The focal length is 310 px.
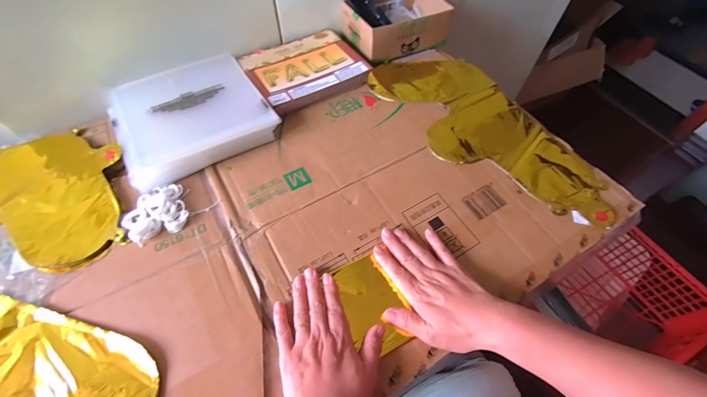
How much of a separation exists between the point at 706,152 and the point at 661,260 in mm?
1645

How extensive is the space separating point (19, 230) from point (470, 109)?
0.674 metres

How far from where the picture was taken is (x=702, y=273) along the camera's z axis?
1469 millimetres

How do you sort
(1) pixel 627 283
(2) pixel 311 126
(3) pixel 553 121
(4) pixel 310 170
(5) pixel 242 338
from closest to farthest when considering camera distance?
(5) pixel 242 338 → (4) pixel 310 170 → (2) pixel 311 126 → (1) pixel 627 283 → (3) pixel 553 121

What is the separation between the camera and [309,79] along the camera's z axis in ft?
1.847

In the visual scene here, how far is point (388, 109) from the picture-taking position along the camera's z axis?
0.548 meters

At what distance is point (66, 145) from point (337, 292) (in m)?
0.493

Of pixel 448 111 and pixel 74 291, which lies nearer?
pixel 74 291

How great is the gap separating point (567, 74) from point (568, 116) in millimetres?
255

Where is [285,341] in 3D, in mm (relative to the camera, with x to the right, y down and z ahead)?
(-72, 152, 333)

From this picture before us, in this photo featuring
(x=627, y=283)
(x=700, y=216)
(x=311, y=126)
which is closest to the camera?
(x=311, y=126)

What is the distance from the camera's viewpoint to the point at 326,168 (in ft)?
1.565

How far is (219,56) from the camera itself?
1.925 feet

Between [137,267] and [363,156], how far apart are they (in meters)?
0.336

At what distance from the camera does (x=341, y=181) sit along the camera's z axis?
1.513ft

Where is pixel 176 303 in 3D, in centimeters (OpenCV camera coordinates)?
(-20.3, 12.1, 36.2)

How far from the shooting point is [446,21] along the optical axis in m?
0.619

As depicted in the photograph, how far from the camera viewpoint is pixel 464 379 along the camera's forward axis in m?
0.496

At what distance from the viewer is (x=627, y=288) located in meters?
0.803

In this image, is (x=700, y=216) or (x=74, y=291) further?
(x=700, y=216)

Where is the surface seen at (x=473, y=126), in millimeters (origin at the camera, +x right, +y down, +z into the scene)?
(197, -119, 515)

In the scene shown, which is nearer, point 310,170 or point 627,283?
point 310,170

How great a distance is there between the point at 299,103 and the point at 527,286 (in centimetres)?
44.2
